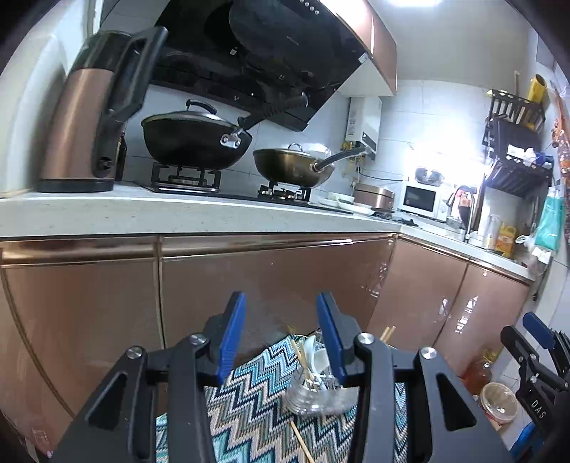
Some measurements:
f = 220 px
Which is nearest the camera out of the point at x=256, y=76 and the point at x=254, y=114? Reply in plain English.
I'd say the point at x=254, y=114.
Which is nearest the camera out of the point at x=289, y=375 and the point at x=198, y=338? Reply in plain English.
I'd say the point at x=198, y=338.
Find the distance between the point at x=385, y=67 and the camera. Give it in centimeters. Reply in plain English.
88.8 centimetres or so.
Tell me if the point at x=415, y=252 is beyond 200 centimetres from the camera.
No
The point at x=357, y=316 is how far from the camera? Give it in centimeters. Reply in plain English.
Roughly 98.4 centimetres from the viewpoint.
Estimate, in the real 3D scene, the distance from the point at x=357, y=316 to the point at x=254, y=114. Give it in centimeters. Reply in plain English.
Straight line: 96.4 centimetres.
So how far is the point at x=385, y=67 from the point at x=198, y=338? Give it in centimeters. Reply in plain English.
approx 149.2 centimetres
